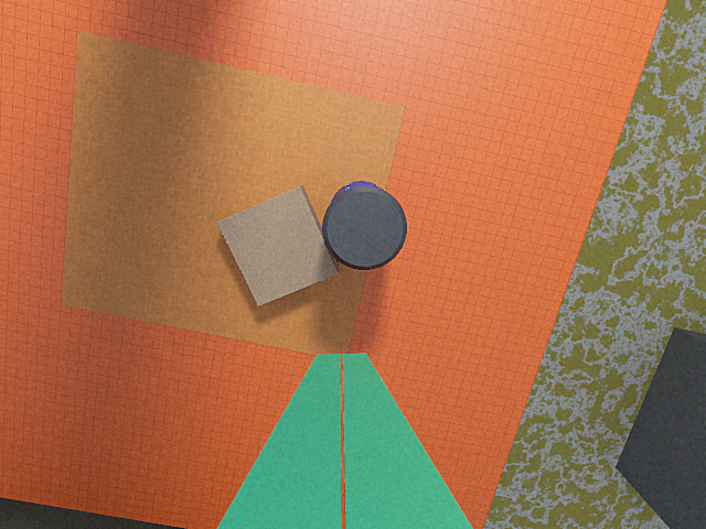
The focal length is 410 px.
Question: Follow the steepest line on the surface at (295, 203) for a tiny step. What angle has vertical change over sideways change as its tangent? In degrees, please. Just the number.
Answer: 0

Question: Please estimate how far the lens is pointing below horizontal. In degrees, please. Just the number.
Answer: 77

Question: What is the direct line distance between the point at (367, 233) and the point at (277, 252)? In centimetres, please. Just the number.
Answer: 13.0

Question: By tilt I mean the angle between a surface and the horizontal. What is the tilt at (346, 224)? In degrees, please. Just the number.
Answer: 0

